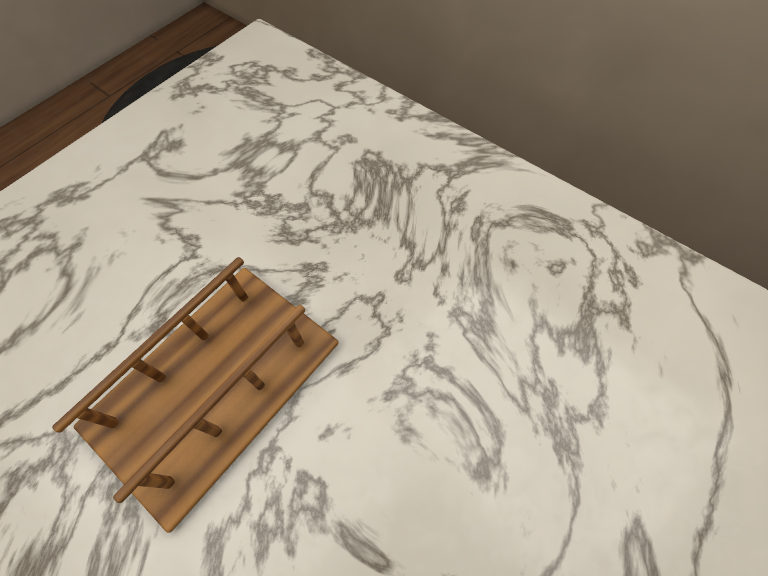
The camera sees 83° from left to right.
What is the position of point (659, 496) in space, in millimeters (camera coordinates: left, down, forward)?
(-307, 232, 486)

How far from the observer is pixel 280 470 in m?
0.50

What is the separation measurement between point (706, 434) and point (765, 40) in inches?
36.00

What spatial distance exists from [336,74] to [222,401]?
614mm

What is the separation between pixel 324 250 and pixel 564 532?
457mm

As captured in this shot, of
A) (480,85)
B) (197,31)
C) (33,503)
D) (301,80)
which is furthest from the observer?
(197,31)

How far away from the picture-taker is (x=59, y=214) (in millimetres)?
673

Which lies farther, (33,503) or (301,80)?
(301,80)

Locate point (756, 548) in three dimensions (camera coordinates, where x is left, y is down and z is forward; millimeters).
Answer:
(-395, 276, 462)

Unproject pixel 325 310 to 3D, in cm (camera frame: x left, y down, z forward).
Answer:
(8.0, 3.1, 59.4)

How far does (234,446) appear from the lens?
50.6 centimetres

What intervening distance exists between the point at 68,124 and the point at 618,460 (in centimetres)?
221.5

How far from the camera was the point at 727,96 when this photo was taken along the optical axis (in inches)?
40.95

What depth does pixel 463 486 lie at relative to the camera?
1.617 ft

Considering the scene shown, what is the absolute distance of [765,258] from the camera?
1268mm

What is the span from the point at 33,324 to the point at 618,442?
2.509 ft

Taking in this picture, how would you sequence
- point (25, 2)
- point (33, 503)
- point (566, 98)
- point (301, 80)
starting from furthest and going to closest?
point (25, 2) → point (566, 98) → point (301, 80) → point (33, 503)

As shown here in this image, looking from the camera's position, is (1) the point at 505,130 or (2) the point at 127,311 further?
(1) the point at 505,130

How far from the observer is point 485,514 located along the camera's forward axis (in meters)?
0.48

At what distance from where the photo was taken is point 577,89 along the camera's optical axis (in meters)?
1.26

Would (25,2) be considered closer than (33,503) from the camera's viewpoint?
No

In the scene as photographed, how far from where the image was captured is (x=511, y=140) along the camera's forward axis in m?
1.56

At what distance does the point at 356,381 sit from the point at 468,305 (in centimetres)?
18.3
